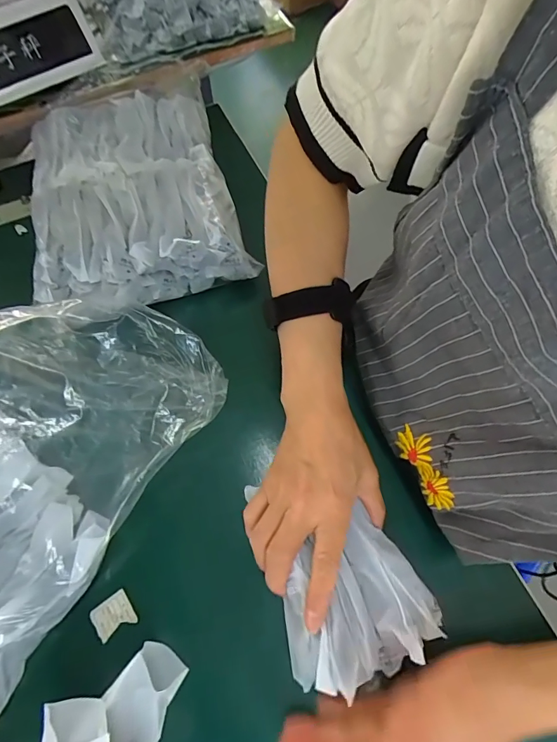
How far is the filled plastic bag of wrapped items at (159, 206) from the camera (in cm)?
45.7
